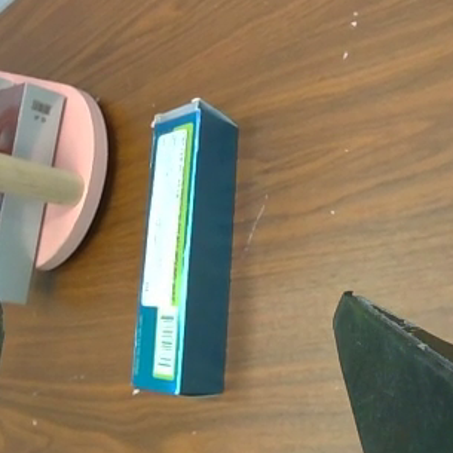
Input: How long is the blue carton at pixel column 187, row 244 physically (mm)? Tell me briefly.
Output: 192mm end to end.
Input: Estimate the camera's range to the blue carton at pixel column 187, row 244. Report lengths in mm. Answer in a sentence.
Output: I'd say 375mm.
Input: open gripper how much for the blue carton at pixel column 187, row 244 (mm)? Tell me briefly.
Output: About 57mm.
